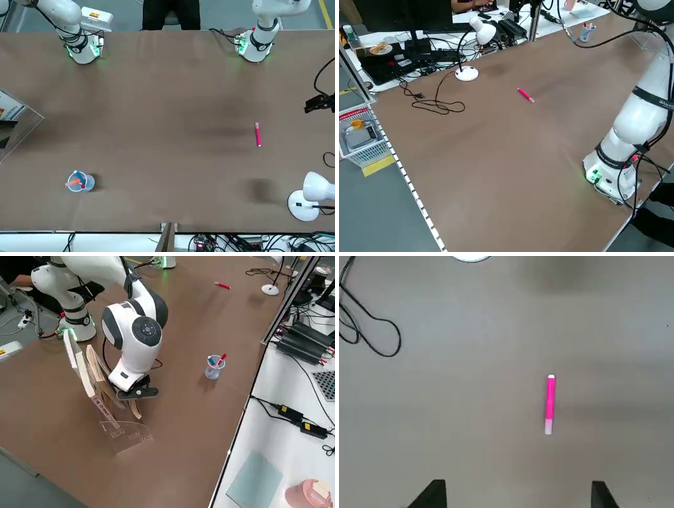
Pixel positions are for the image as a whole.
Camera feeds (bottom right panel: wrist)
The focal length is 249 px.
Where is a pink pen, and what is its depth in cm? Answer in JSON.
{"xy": [550, 403], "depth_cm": 54.2}
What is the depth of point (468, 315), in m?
0.508
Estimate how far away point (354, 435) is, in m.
0.571
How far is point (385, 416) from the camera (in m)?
0.560
